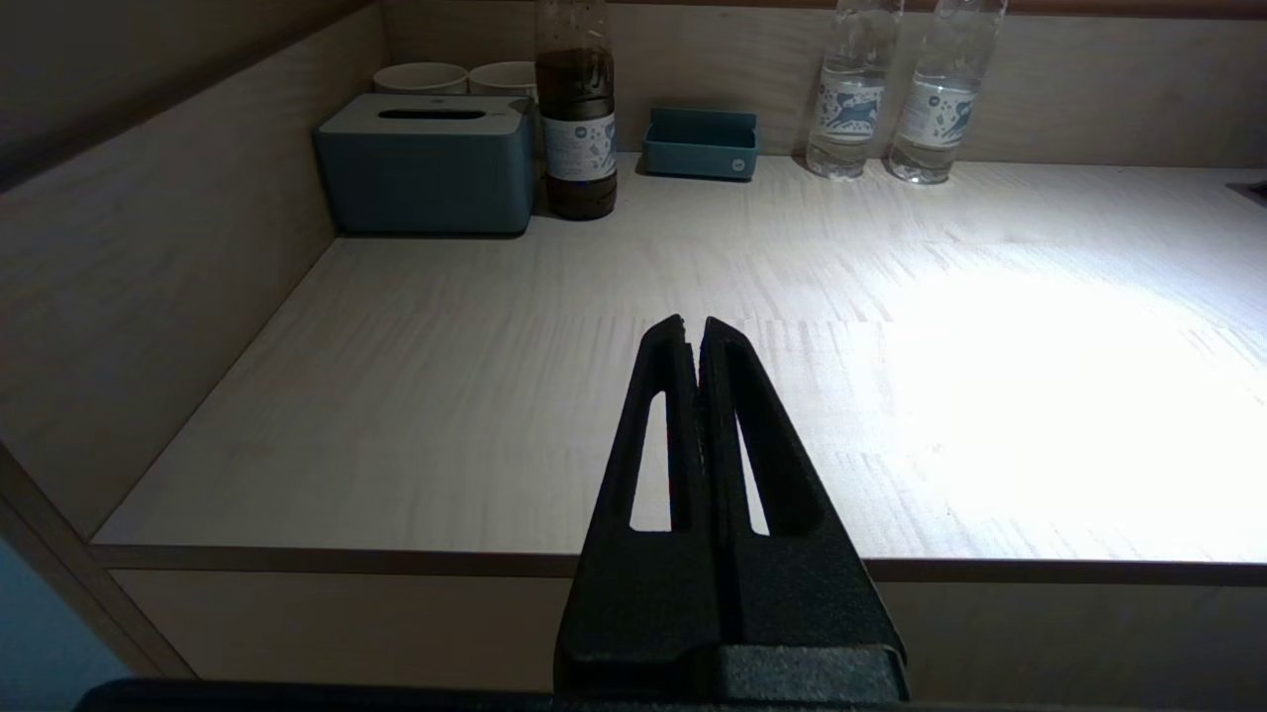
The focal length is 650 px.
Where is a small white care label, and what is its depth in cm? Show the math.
Pixel: (578, 139)
Edge pixels: (547, 149), (614, 147)
Apparent span = sqrt((614 - 547)**2 + (149 - 147)**2) = 67 px
True span ~ 5.8 cm
Distance = focal length * true span / apparent span = 650 * 5.8 / 67 = 56.3 cm
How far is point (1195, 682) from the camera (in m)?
0.392
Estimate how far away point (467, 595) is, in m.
0.326
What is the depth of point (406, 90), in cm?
58.2
